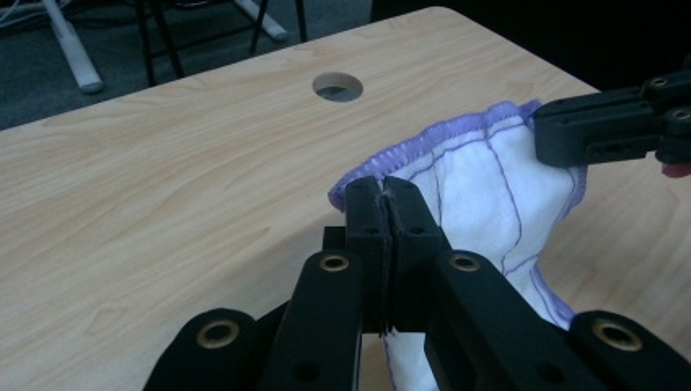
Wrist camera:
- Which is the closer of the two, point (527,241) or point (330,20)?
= point (527,241)
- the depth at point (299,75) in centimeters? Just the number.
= 35.2
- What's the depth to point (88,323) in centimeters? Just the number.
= 19.0
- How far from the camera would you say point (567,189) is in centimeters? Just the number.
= 16.4
